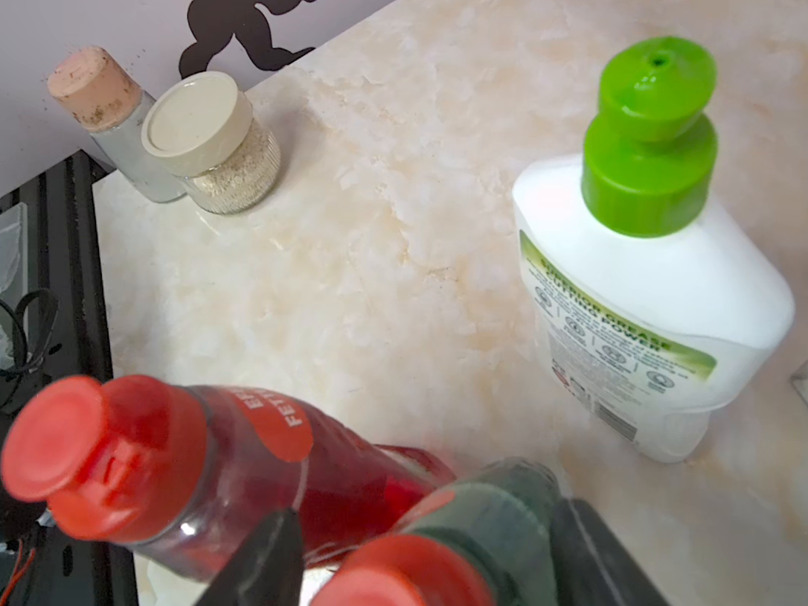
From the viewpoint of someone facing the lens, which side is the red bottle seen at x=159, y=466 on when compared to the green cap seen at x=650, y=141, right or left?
right
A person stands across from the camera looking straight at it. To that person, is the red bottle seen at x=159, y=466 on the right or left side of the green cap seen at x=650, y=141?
right
